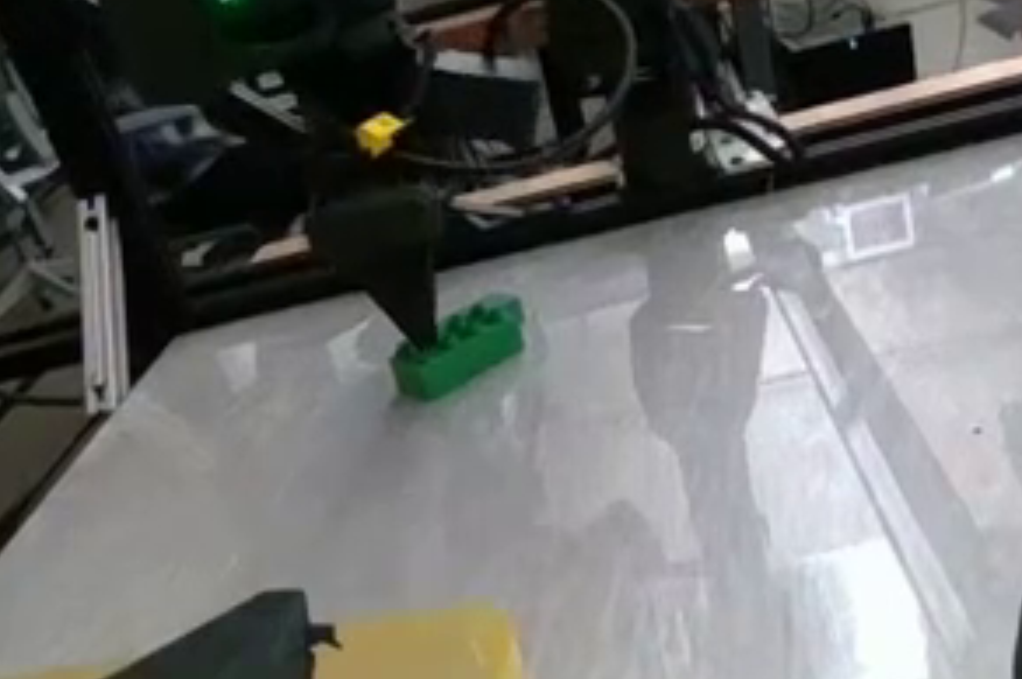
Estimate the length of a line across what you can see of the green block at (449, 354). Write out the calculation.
Actual size ≈ 7.5 cm
Endpoints: (397, 384), (519, 315)
Apparent size = √((519 − 397)² + (384 − 315)²) = 140 px
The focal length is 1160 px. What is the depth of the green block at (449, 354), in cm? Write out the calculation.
Depth = focal length × actual size / apparent size = 1160 × 7.5 / 140 = 62.1 cm
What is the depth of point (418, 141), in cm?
52.1
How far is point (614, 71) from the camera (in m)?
0.693
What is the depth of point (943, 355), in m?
0.501
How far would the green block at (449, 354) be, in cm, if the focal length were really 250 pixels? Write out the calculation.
Depth = focal length × actual size / apparent size = 250 × 7.5 / 140 = 13.4 cm
